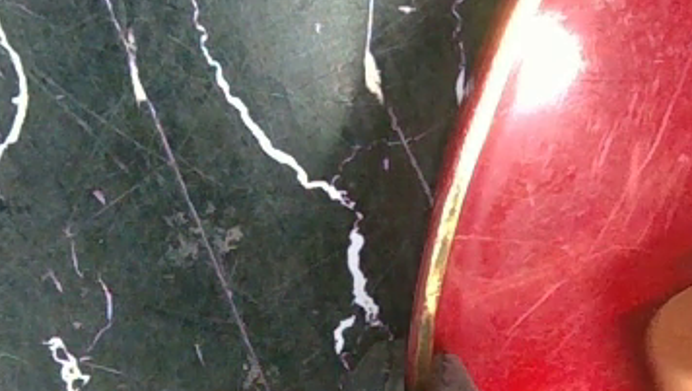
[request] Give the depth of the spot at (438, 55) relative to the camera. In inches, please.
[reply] Estimated at 5.0in.
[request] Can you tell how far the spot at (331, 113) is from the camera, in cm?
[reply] Approximately 12.9cm.
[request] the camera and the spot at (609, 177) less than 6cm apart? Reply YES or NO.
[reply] NO.
